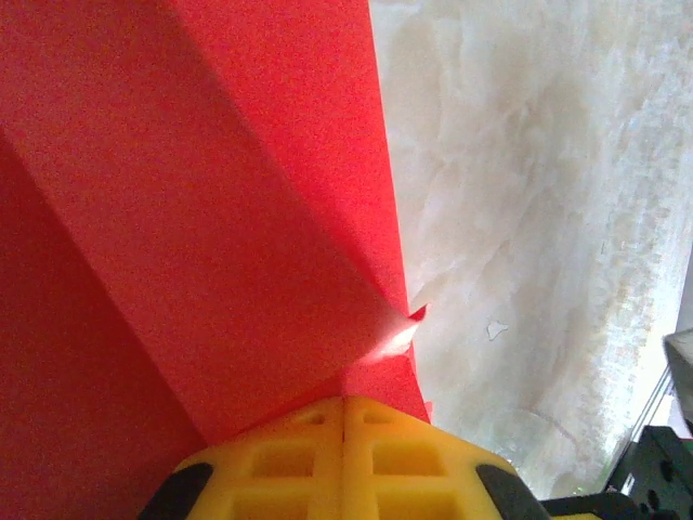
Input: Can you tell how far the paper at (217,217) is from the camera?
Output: 0.062 m
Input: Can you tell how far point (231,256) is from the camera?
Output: 0.065 m
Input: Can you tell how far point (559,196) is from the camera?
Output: 0.165 m
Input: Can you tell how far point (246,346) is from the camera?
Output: 0.069 m
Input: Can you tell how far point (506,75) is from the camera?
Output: 0.121 m
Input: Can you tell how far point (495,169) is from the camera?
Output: 0.126 m
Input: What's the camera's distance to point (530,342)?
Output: 0.172 m
